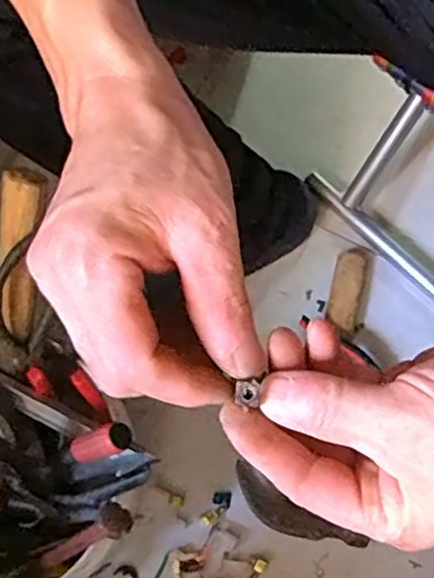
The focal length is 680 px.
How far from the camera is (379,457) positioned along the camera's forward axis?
239 millimetres

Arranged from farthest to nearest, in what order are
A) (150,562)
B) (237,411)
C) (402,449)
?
(150,562)
(237,411)
(402,449)

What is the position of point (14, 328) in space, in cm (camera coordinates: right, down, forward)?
(-15.3, 3.2, 52.3)

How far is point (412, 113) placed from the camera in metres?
0.685

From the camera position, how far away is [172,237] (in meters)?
0.253

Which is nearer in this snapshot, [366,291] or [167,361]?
[167,361]

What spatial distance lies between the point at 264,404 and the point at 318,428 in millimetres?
24

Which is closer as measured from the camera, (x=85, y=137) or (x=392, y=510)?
(x=392, y=510)

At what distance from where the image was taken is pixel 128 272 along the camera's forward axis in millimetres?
242

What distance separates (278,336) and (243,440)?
4.4 centimetres

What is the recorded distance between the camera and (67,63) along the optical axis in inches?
11.45

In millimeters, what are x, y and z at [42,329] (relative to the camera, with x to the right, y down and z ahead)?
(-132, 33, 521)

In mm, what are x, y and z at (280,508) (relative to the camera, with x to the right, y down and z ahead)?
(62, 214, 632)

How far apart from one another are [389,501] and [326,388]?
1.89 inches

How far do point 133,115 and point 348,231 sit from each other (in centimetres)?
52.9

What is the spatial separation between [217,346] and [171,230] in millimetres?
46

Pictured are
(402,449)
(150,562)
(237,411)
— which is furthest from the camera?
(150,562)

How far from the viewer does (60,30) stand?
0.288 m

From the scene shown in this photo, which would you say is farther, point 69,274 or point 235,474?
point 235,474

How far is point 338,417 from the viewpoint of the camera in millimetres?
243

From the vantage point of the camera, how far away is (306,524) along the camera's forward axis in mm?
622

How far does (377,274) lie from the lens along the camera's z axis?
0.749m

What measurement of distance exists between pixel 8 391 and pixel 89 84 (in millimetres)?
314
